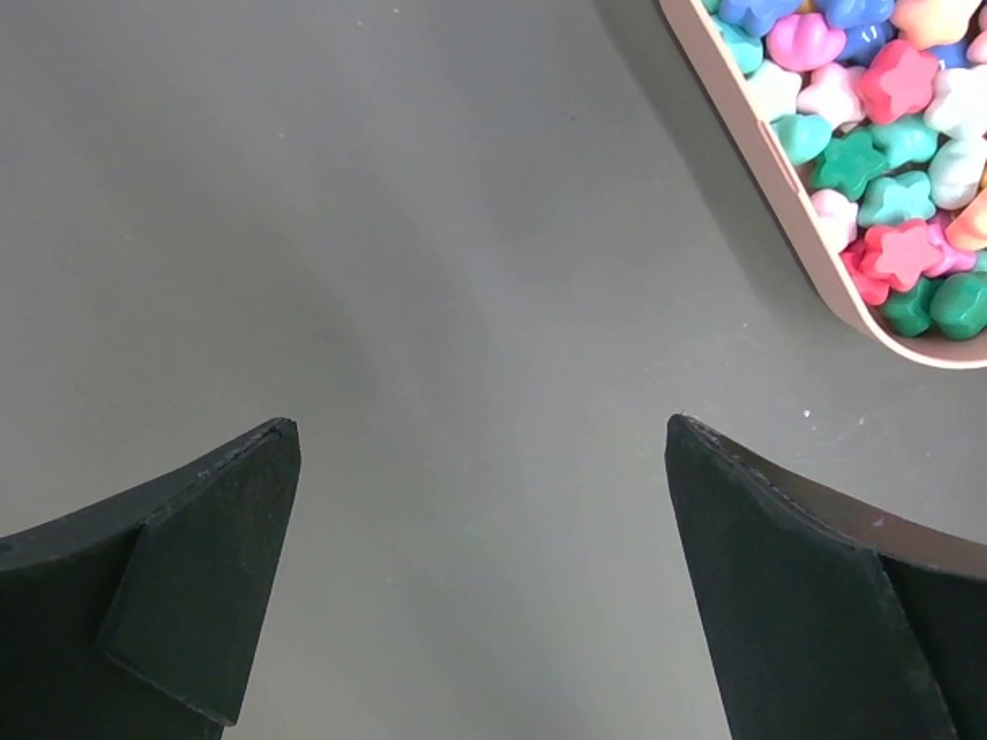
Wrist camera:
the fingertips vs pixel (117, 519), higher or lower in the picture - Higher.
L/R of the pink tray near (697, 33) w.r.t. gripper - Right.
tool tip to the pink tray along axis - 12.3 cm.
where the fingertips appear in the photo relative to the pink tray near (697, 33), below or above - Below.
